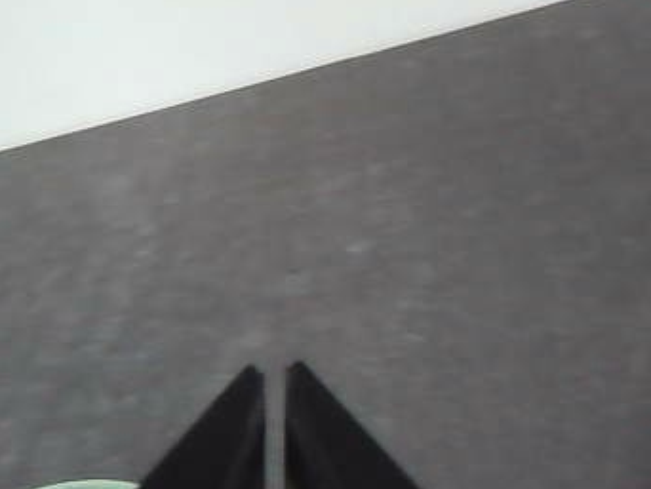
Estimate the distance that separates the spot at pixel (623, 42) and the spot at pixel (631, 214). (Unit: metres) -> About 0.213 meters
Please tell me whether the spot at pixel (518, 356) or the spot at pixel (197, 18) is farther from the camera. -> The spot at pixel (197, 18)
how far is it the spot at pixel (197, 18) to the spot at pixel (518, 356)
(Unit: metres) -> About 0.452 meters
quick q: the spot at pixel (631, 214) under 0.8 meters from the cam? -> Yes
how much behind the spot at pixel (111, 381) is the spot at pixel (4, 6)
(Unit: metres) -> About 0.239 meters
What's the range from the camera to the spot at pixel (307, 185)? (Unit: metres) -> About 0.601 meters
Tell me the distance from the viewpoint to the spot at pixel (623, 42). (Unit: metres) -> About 0.643 meters
